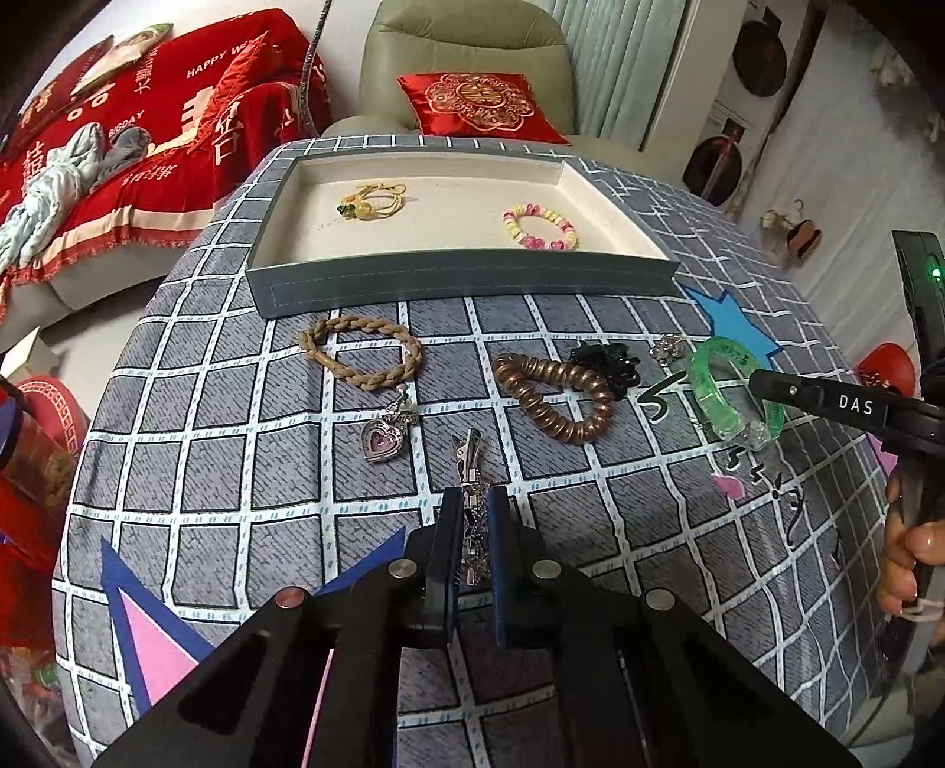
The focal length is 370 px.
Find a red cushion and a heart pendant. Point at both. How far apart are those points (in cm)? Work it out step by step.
Red cushion: pixel (497, 105), depth ≈ 75.2 cm
Heart pendant: pixel (382, 441), depth ≈ 14.9 cm
Gap across the image ≈ 84.0 cm
Depth gap = 75.2 - 14.9 = 60.3 cm
Total distance = √(gap across the image² + depth gap²) = √(84.0² + 60.3²) = 103.4 cm
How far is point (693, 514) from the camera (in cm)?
15.2
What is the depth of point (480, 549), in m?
0.128
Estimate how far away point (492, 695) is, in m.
0.099
